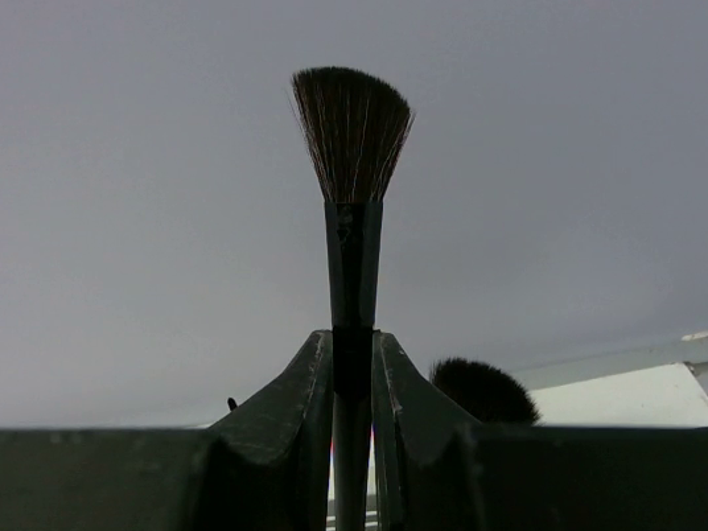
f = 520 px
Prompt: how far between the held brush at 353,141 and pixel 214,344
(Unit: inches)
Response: Around 10.1 inches

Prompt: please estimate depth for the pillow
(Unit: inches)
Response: No pillow in this image

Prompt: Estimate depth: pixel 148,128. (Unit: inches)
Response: Around 9.1 inches

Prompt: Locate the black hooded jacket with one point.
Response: Not in this picture

